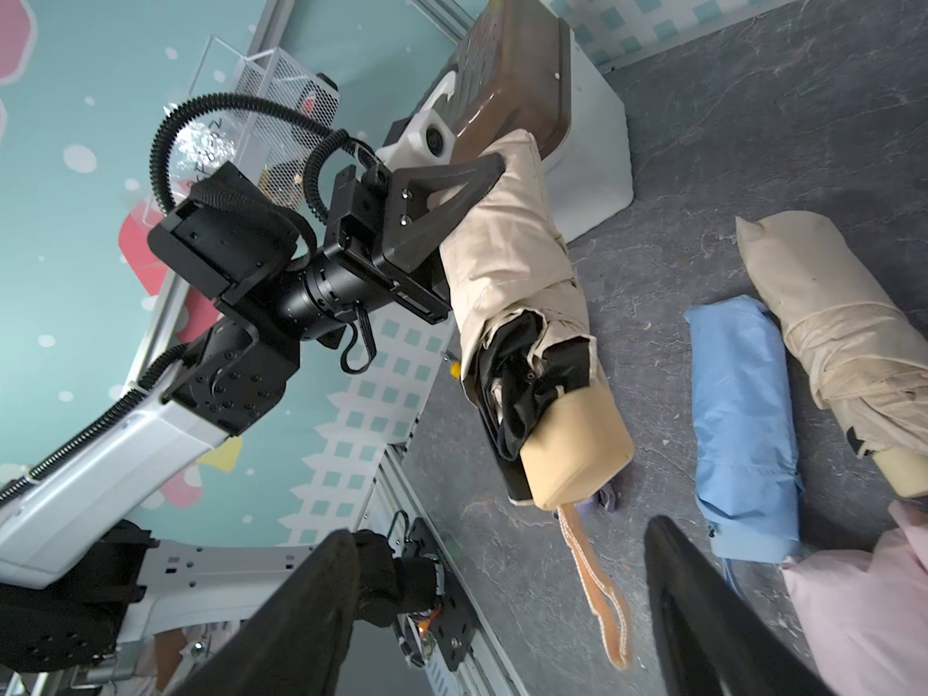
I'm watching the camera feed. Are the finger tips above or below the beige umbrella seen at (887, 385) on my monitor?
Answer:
below
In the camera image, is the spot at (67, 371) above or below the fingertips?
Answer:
above
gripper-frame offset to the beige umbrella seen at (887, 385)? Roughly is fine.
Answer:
right: 22 cm / down: 3 cm / forward: 13 cm
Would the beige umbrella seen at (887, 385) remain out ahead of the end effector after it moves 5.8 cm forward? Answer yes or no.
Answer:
yes
